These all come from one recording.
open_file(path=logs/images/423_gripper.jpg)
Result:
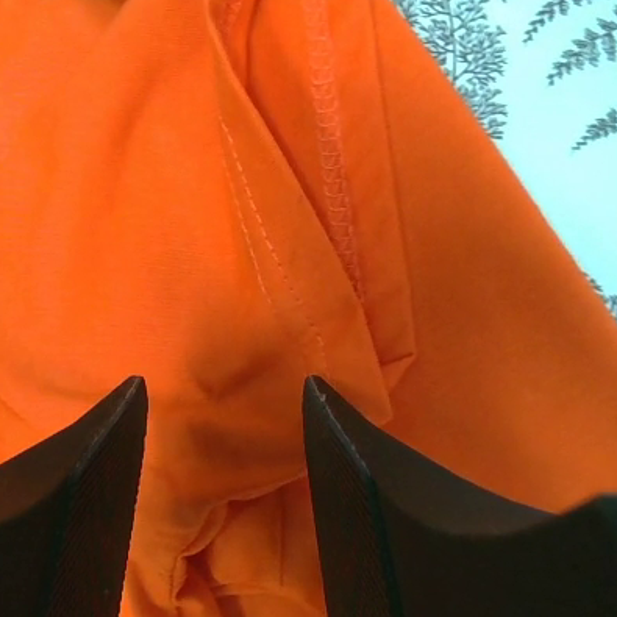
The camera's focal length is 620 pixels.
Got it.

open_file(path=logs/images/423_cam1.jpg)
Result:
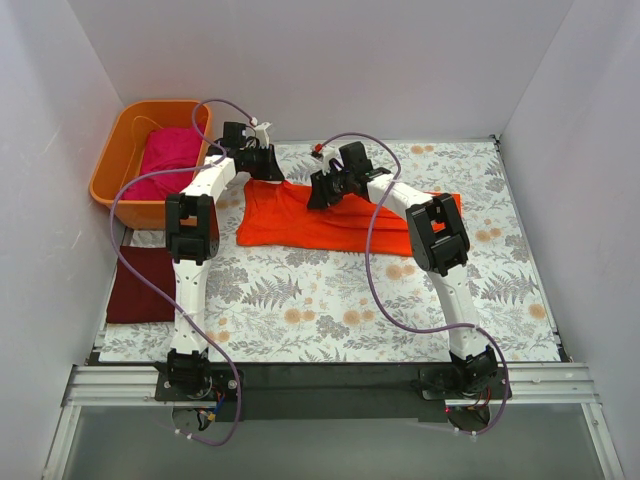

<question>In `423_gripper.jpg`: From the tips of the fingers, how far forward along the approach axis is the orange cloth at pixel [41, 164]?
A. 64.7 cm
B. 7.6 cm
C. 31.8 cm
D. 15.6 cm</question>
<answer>B</answer>
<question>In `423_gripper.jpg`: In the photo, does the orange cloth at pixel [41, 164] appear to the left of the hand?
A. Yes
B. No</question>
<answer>A</answer>
